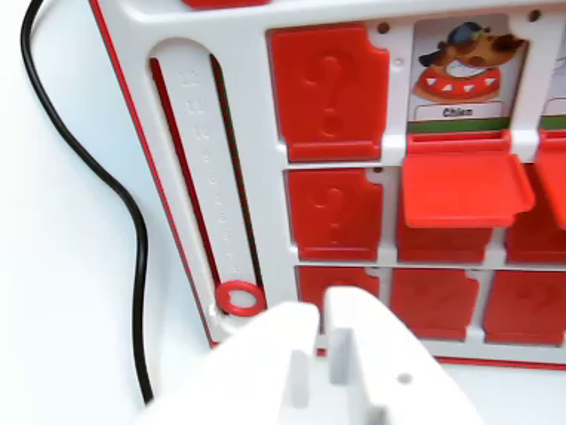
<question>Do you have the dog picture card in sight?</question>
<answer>yes</answer>
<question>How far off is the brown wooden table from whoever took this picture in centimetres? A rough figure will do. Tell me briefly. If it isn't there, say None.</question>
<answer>None</answer>
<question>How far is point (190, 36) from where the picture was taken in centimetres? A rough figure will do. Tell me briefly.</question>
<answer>Approximately 12 centimeters.</answer>
